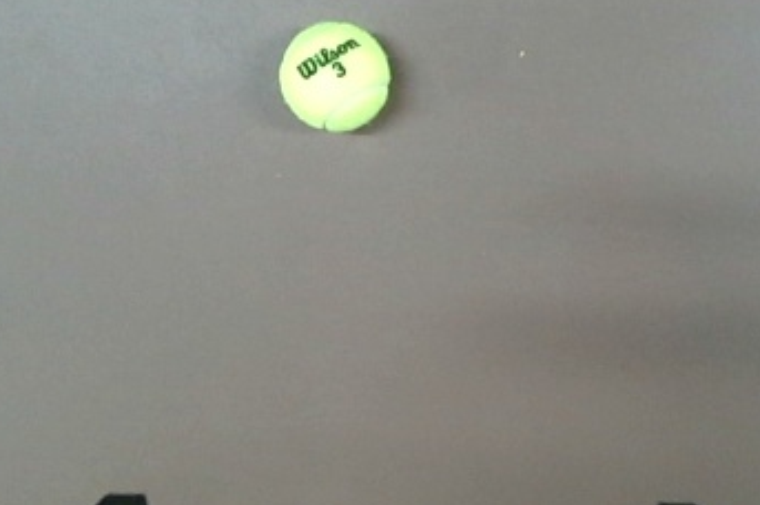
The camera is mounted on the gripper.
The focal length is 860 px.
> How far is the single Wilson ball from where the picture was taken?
51.6 centimetres.
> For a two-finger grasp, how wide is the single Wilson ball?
6.9 centimetres.
